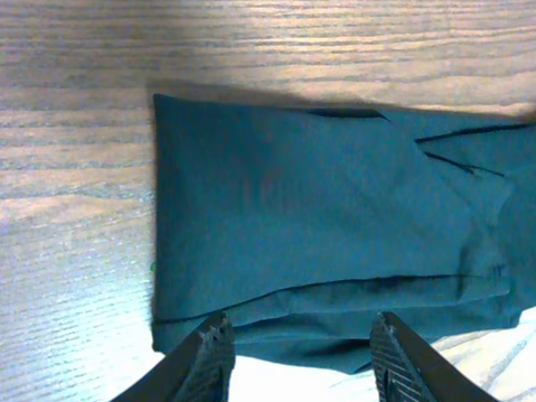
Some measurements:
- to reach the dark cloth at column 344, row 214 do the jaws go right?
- Yes
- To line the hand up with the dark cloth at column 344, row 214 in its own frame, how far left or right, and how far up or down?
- 2.8 cm right, 4.9 cm down
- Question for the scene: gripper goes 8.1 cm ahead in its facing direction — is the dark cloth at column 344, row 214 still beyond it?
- Yes
